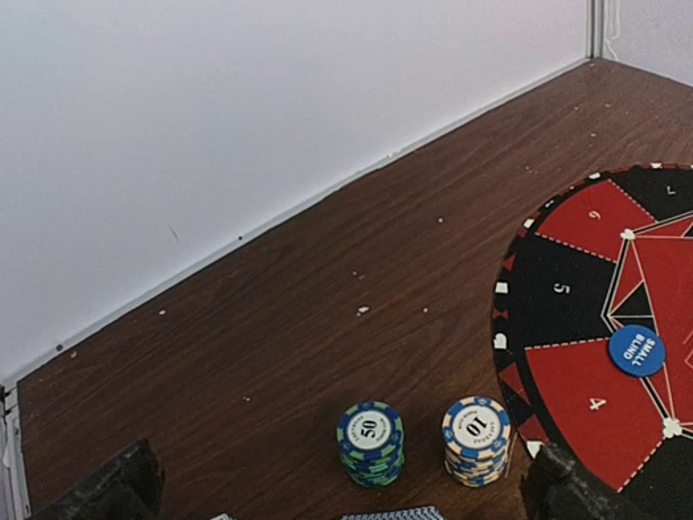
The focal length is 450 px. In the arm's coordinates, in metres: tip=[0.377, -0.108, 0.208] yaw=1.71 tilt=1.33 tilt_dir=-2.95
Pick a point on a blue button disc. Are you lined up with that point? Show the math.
Blue button disc: at (638, 351)
Where the gripper would land if lowered straight down: below the picture
Offset right in the picture ≈ 0.193 m
Offset up in the picture ≈ 0.133 m
Picture right, in the arm's axes = (cos(yaw), sin(yaw)) = (cos(1.71), sin(1.71)) = (-0.139, 0.990)
Picture up, in the arm's axes = (-sin(yaw), cos(yaw)) = (-0.990, -0.139)
Move = offset right · picture right + offset up · picture up = 0.193 · (-0.139, 0.990) + 0.133 · (-0.990, -0.139) = (-0.158, 0.173) m
Target = tip + move = (0.377, -0.108) + (-0.158, 0.173) = (0.219, 0.065) m
Distance to move = √((-0.158)² + 0.173²) = 0.234 m
Lined up (within 0.02 m)? 0.234 ≥ 0.02, so no
